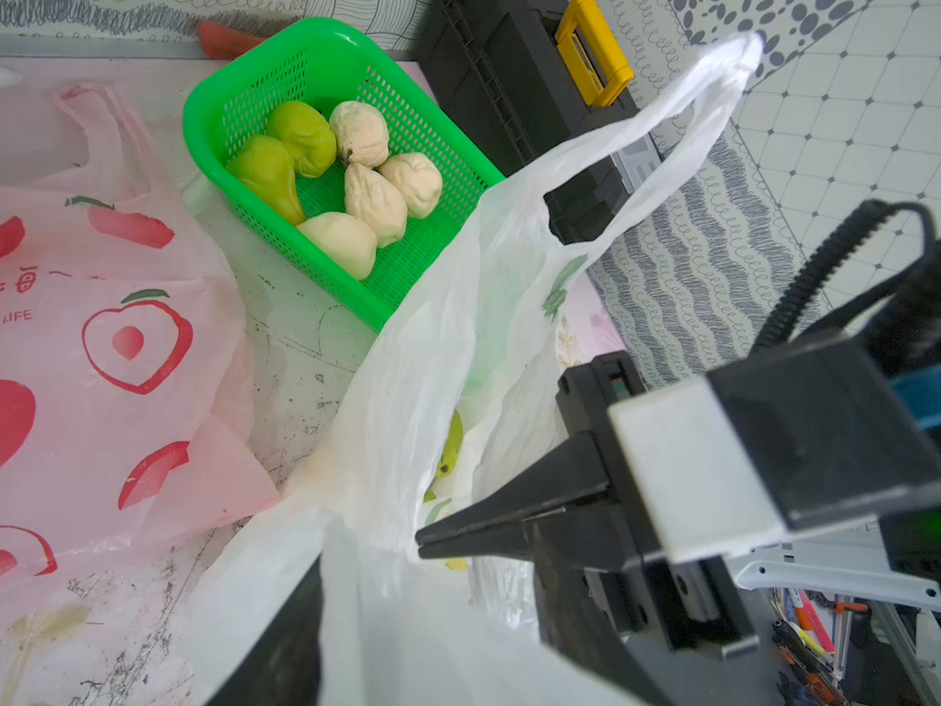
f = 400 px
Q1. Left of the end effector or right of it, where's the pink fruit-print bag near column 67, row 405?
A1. Left

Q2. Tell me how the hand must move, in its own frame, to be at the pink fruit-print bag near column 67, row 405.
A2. Left 22.7 centimeters; down 5.4 centimeters; forward 13.9 centimeters

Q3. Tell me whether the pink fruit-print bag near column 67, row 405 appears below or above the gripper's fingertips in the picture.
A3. Above

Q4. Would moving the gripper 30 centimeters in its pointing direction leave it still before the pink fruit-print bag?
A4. Nope

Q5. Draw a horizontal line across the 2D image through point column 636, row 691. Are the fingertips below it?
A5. Nope

